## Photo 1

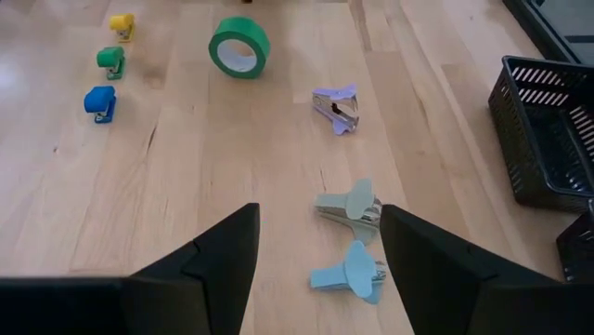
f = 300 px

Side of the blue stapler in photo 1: left.
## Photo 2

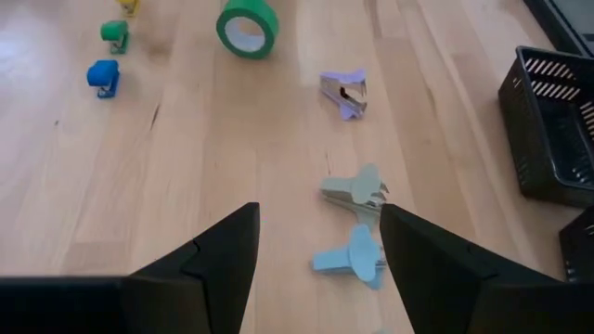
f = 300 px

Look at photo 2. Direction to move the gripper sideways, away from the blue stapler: right.
